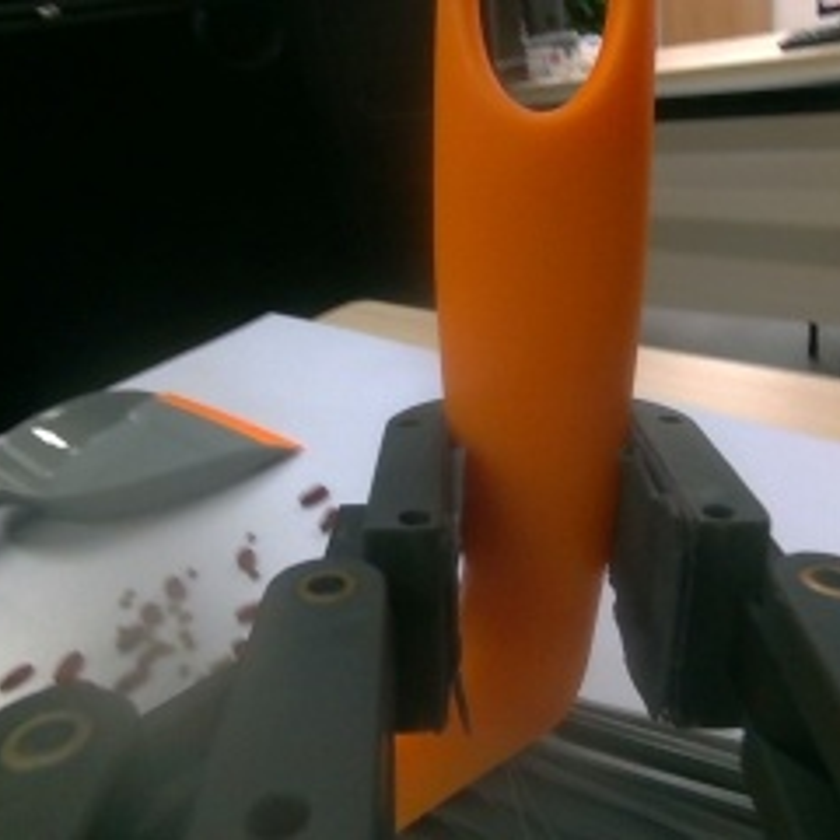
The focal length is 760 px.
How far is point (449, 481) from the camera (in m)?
0.08
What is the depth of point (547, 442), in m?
0.09
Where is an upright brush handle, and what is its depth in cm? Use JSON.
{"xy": [547, 264], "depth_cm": 8.1}
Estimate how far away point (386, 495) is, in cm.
7.8
